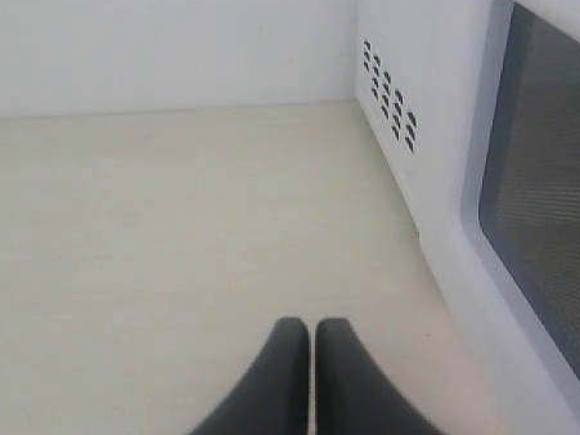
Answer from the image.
Question: is the camera less than 0.1 m away from the surface at [486, 397]
(yes/no)
Answer: no

Question: Can you tell how far the table near [100, 264] is from the camera? Round it.
Answer: approximately 0.45 m

Question: Checking: how far is the surface at [426, 332] from my camera right now? Round it.
Answer: approximately 0.38 m

Question: What is the Euclidean distance between the surface at [185, 357] and the table near [100, 264]? Round it.
Answer: approximately 0.12 m

